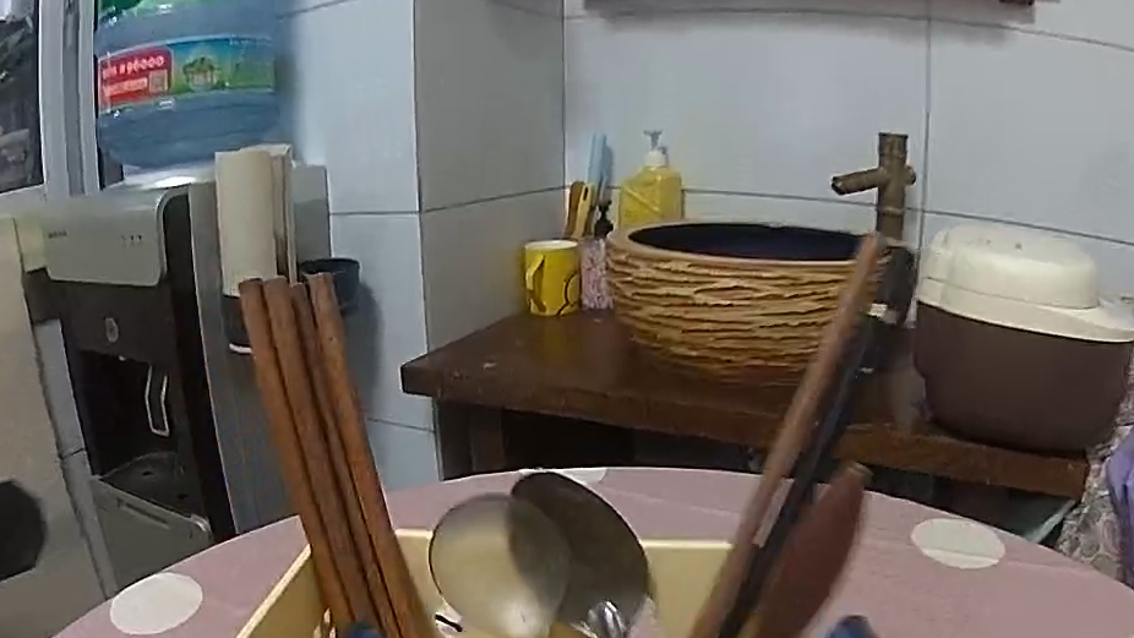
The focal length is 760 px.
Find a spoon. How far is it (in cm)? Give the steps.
Position in the image: (605, 595)
Endpoints: (564, 592), (647, 559)
Size in pixels = √((647 - 564)² + (592 - 559)²) = 89 px
Physical size ≈ 2.6 cm
Depth = focal length × physical size / size in pixels = 760 × 2.6 / 89 = 22.2 cm
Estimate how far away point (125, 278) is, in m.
0.749
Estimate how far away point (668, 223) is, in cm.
104.5
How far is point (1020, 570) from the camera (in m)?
0.462
